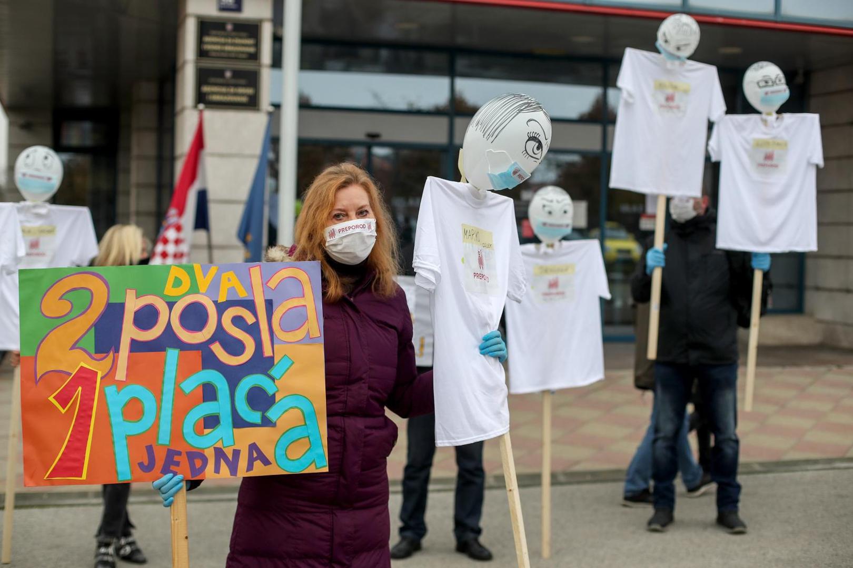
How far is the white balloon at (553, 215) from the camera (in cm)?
569.5
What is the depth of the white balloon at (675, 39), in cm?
578.9
